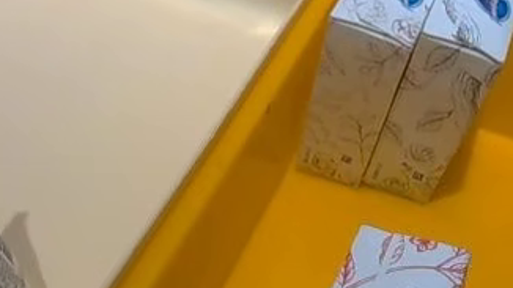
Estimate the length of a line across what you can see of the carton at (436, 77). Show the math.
Real size ≈ 3.3 cm
Endpoints: (408, 66), (484, 98)
Size in the image = √((484 − 408)² + (98 − 66)²) = 82 px
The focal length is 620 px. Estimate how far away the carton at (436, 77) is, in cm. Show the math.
Distance from the camera = focal length × real size ÷ size in the image = 620 × 3.3 ÷ 82 = 25.0 cm
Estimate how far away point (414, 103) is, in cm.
26.7
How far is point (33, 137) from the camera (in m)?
0.325
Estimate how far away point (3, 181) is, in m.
0.308
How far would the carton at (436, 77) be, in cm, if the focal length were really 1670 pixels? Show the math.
Distance from the camera = focal length × real size ÷ size in the image = 1670 × 3.3 ÷ 82 = 67.2 cm
